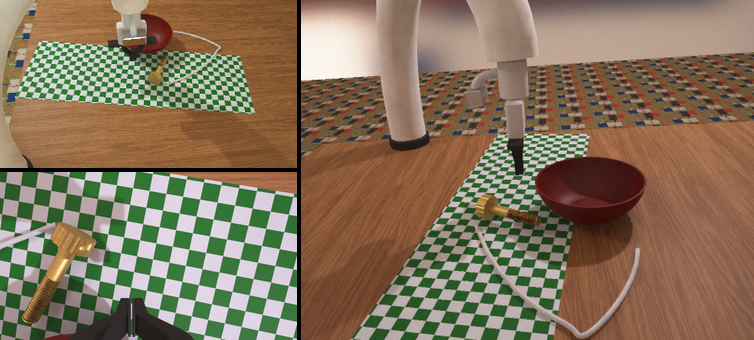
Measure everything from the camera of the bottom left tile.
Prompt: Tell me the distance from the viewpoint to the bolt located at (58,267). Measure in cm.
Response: 13.4

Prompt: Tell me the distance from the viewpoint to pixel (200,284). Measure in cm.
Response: 17.1

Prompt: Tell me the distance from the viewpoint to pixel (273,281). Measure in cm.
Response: 17.4

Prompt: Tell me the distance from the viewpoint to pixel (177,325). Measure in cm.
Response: 17.6

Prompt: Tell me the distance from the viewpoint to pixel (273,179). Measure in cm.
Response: 16.1

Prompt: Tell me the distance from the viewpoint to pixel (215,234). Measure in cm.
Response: 16.5

